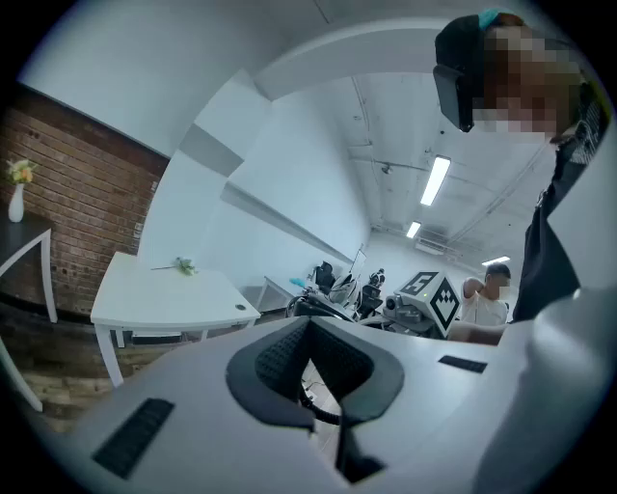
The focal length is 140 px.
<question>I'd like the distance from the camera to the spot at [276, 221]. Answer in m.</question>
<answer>1.751 meters or so.</answer>
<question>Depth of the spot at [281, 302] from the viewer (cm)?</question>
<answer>Roughly 241.1 centimeters from the viewpoint.</answer>
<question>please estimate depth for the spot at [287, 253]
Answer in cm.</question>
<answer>That's 212.1 centimeters.</answer>
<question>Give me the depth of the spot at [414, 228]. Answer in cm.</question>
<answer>336.5 centimeters or so.</answer>
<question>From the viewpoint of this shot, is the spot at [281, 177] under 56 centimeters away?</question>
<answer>No.</answer>
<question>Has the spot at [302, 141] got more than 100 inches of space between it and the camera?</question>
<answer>No.</answer>
